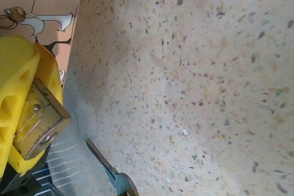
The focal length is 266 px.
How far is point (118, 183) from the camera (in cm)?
9.0
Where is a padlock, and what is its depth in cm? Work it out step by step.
Position in the image: (40, 127)
Endpoints: (28, 159), (53, 94)
Span in pixels = sqrt((53 - 28)^2 + (159 - 94)^2) = 70 px
True span: about 3.2 cm
Distance = focal length * true span / span in pixels = 266 * 3.2 / 70 = 12.2 cm
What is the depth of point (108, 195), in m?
0.274
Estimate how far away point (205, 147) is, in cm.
12.6
